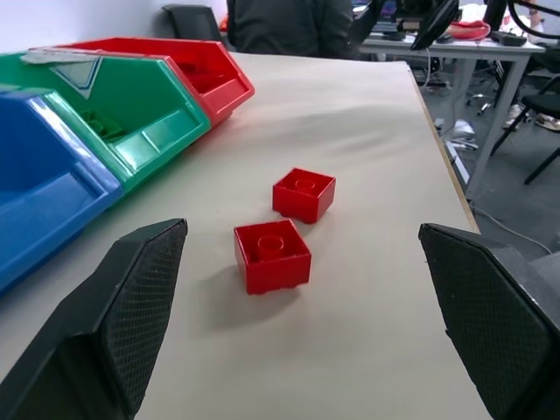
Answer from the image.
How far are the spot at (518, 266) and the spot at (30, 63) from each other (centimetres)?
A straight line from the spot at (518, 266) to the spot at (30, 63) would be 36.6 centimetres long.
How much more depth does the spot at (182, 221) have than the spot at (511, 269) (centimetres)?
Taking the spot at (511, 269) as the reference, the spot at (182, 221) is farther away by 3.1 centimetres.
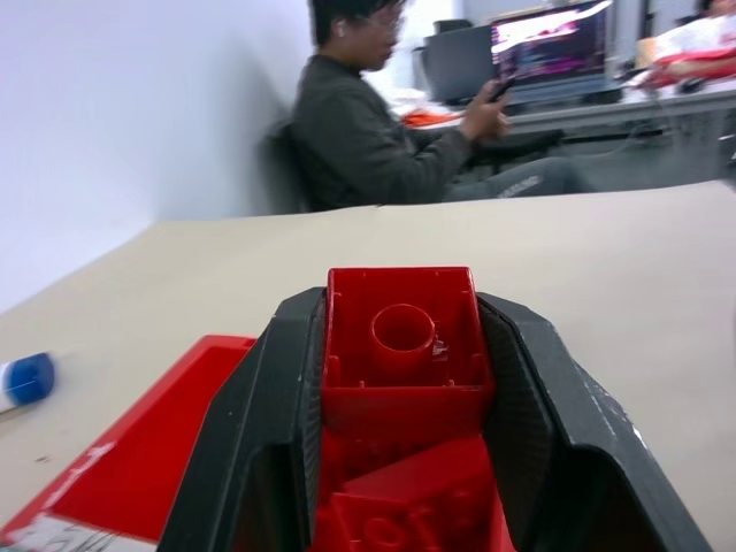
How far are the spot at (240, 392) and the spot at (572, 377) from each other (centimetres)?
A straight line from the spot at (240, 392) to the spot at (572, 377) would be 4.8 centimetres long.
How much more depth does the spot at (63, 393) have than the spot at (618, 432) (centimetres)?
Taking the spot at (618, 432) as the reference, the spot at (63, 393) is farther away by 33.1 centimetres.
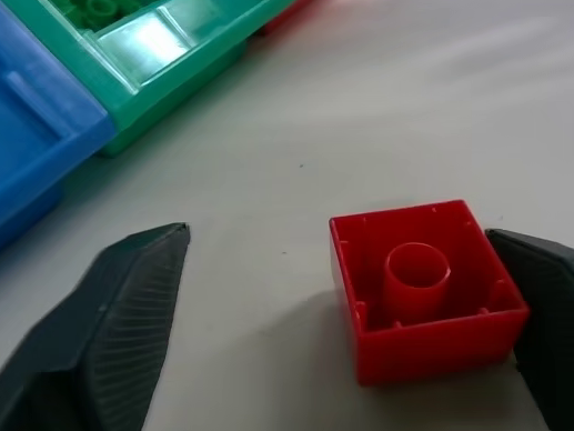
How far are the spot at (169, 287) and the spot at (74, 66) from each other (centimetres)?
A straight line from the spot at (169, 287) to the spot at (74, 66) would be 7.4 centimetres long.
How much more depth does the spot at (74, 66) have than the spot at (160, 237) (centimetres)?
Taking the spot at (160, 237) as the reference, the spot at (74, 66) is farther away by 3.3 centimetres.
